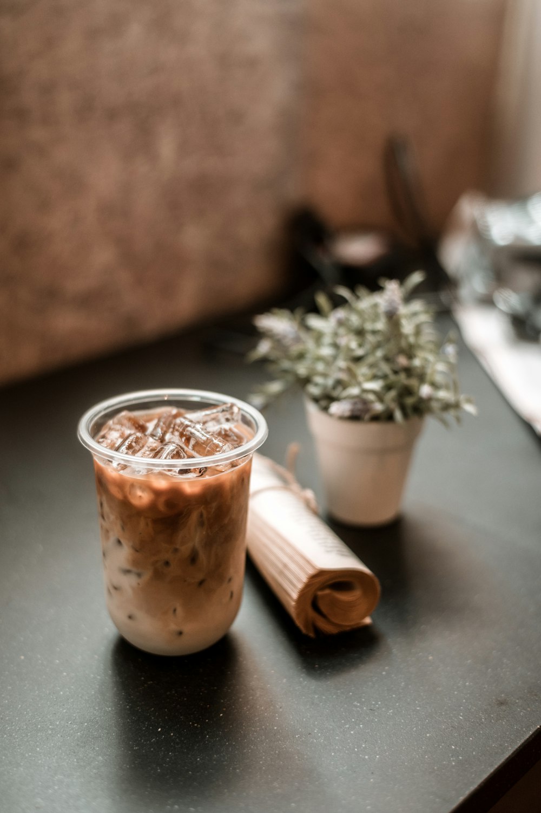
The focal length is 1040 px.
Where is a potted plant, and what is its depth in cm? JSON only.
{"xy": [364, 389], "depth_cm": 60.4}
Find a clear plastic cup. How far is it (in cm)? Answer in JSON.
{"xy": [173, 528], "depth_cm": 50.0}
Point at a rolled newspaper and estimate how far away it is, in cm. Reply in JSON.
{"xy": [305, 555], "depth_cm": 55.3}
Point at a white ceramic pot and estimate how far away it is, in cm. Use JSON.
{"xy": [363, 464], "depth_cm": 62.8}
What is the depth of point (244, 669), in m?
0.533
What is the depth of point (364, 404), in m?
0.607
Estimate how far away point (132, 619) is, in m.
0.522
